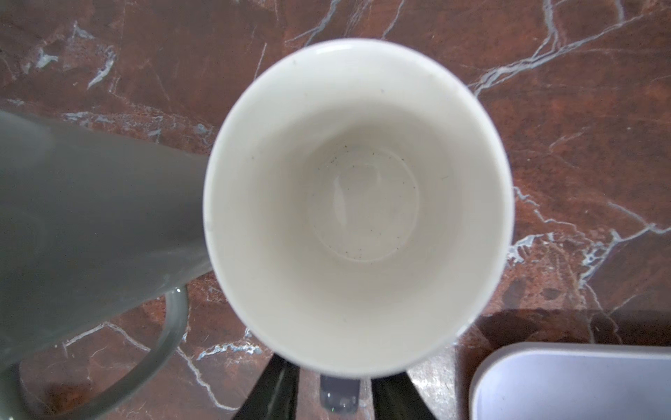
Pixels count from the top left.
<question>A person stands across from the camera looking straight at it. To that person, is the grey mug at x=91, y=225 on the right or left side of the white mug at x=358, y=204?</question>
<answer>Right.</answer>
<question>Would a student be correct in claiming the camera is closer to the grey mug at x=91, y=225 than to the white mug at x=358, y=204?</question>
<answer>Yes.</answer>
<question>Which side edge of the image does the white mug at x=358, y=204 manage to be nearer to than the grey mug at x=91, y=225, left or right?</question>
<answer>Right.</answer>
